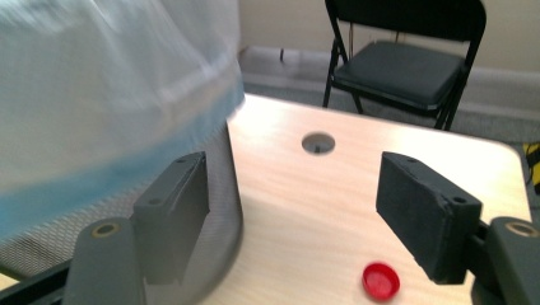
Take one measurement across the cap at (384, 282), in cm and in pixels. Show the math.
Actual size ≈ 3.4 cm
Opposite edges: (362, 282), (399, 282)
Apparent size = 399 - 362 = 37 px
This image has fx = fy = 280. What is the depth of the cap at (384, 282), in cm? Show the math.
Depth = focal length * actual size / apparent size = 280 * 3.4 / 37 = 25.7 cm
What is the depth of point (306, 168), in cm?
38.3
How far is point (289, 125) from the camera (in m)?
0.457
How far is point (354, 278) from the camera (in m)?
0.270
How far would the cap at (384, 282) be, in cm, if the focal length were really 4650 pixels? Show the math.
Depth = focal length * actual size / apparent size = 4650 * 3.4 / 37 = 427.3 cm
